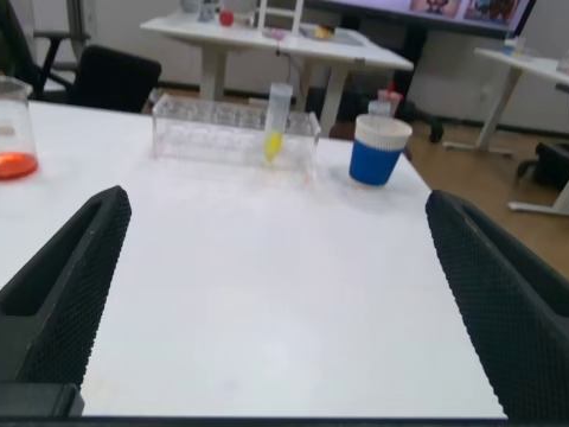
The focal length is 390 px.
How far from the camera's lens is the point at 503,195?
2472 millimetres

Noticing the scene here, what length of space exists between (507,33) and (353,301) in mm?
3339

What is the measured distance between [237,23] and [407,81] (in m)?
1.723

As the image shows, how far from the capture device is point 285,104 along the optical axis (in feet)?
1.765

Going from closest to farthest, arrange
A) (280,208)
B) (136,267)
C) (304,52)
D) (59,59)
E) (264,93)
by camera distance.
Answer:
1. (136,267)
2. (280,208)
3. (304,52)
4. (59,59)
5. (264,93)

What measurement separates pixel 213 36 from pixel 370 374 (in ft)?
5.268

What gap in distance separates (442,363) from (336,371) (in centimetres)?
9.7

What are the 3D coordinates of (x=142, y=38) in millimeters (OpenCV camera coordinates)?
(-1199, -1480, 3162)

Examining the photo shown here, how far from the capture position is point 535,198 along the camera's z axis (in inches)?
98.99

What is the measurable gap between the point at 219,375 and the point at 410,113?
3.299 m

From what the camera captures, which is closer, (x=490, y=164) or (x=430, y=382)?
(x=430, y=382)

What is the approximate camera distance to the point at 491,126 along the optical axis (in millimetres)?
3010

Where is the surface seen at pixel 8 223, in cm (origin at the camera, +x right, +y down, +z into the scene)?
(-29.2, 1.1, 38.0)

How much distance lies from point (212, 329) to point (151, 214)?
0.595 feet

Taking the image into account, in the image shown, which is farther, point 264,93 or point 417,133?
point 264,93

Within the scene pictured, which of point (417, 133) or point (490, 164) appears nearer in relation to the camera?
point (490, 164)

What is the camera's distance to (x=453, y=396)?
311mm

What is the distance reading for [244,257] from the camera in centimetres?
40.5

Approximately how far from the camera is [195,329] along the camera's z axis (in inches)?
12.49

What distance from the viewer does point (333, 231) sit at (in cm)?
47.5

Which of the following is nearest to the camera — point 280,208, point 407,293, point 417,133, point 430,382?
point 430,382

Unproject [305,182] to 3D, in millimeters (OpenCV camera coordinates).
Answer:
(29, -46, 571)

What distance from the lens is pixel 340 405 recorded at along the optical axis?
28.6cm
